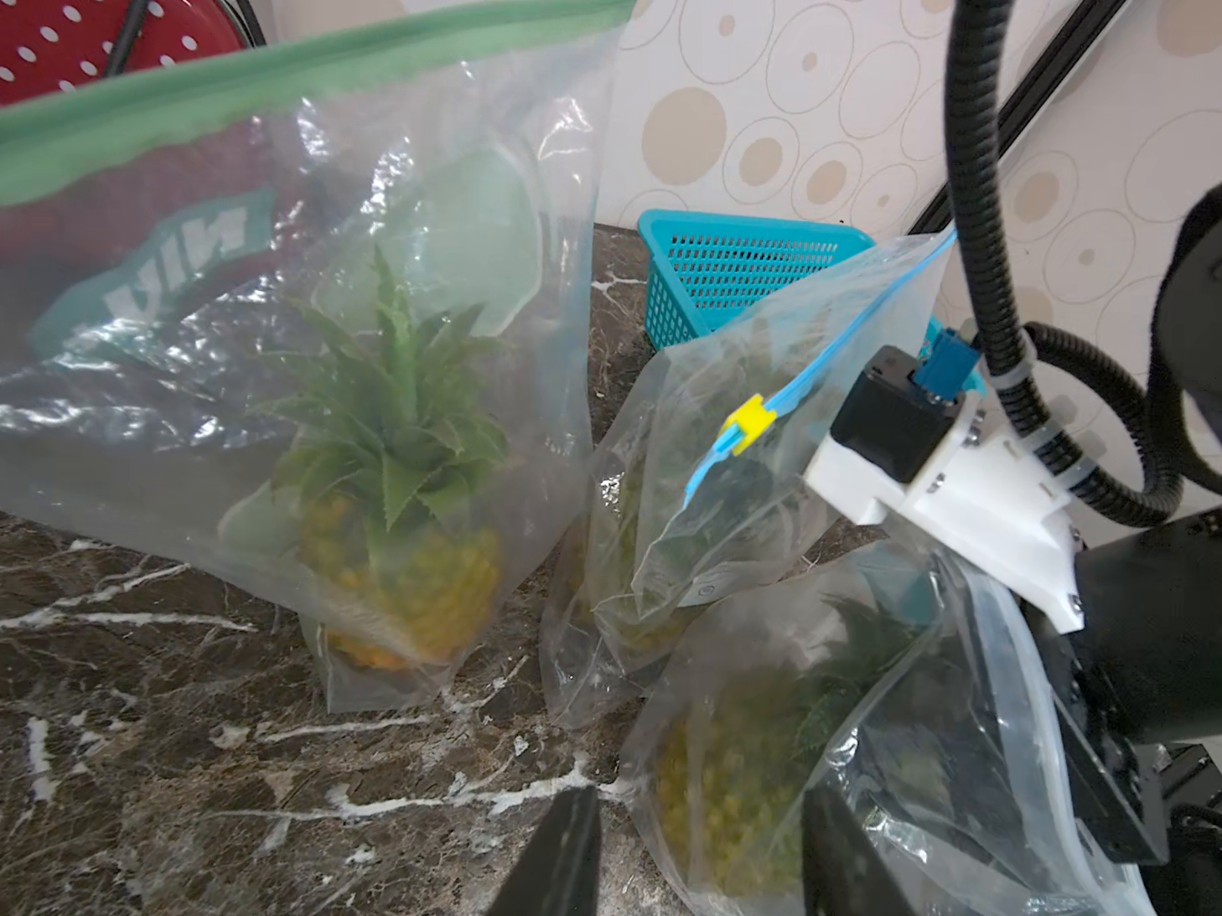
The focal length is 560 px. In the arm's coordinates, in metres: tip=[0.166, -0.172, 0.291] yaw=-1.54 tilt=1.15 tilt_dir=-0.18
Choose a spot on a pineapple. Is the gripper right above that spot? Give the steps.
Pineapple: at (391, 458)
Spot straight below the gripper: (474, 905)
Offset right in the picture ≈ -0.080 m
Offset up in the picture ≈ 0.122 m
Picture right, in the arm's axes = (cos(yaw), sin(yaw)) = (cos(-1.54), sin(-1.54)) = (0.031, -1.000)
Picture up, in the arm's axes = (-sin(yaw), cos(yaw)) = (1.000, 0.031)
Move = offset right · picture right + offset up · picture up = -0.080 · (0.031, -1.000) + 0.122 · (1.000, 0.031) = (0.120, 0.084) m
Target = tip + move = (0.166, -0.172) + (0.120, 0.084) = (0.286, -0.088) m
Length of the move = √(0.120² + 0.084²) = 0.146 m
Lined up (within 0.02 m)? 0.146 ≥ 0.02, so no
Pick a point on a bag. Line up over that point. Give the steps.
Bag: at (245, 270)
Spot straight below the gripper: (474, 905)
Offset right in the picture ≈ -0.113 m
Offset up in the picture ≈ 0.114 m
Picture right, in the arm's axes = (cos(yaw), sin(yaw)) = (cos(-1.54), sin(-1.54)) = (0.031, -1.000)
Picture up, in the arm's axes = (-sin(yaw), cos(yaw)) = (1.000, 0.031)
Move = offset right · picture right + offset up · picture up = -0.113 · (0.031, -1.000) + 0.114 · (1.000, 0.031) = (0.110, 0.117) m
Target = tip + move = (0.166, -0.172) + (0.110, 0.117) = (0.276, -0.055) m
Length of the move = √(0.110² + 0.117²) = 0.161 m
Lined up before moving (within 0.02 m)? 0.161 ≥ 0.02, so no
